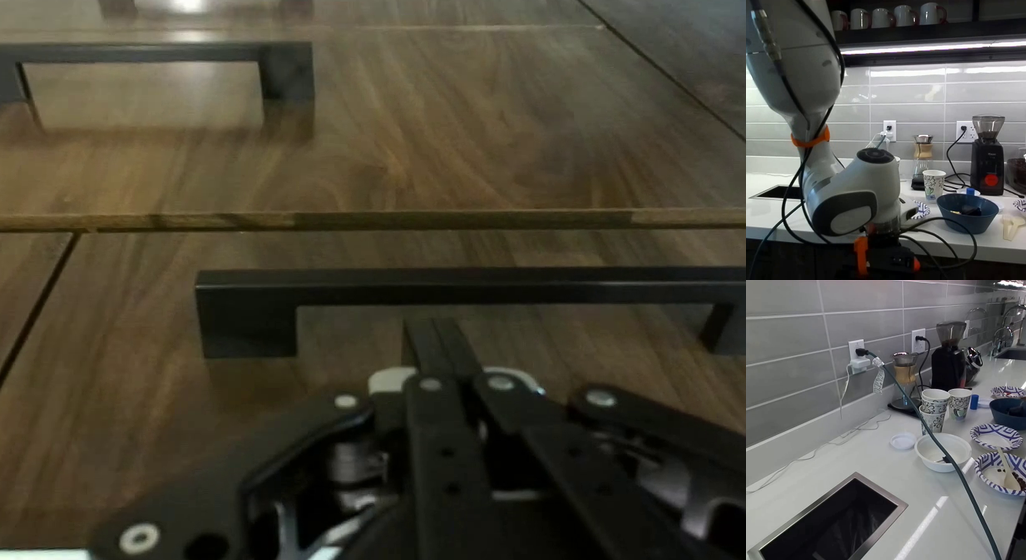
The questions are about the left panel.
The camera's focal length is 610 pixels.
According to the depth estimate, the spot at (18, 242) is 26.7cm from the camera.
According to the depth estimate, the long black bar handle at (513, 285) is 21.0cm from the camera.
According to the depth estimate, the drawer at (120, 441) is 19.1cm from the camera.
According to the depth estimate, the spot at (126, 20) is 51.7cm from the camera.
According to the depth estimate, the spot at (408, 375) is 13.7cm from the camera.
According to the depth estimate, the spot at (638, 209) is 30.7cm from the camera.
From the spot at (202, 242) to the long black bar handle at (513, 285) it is 14.2cm.
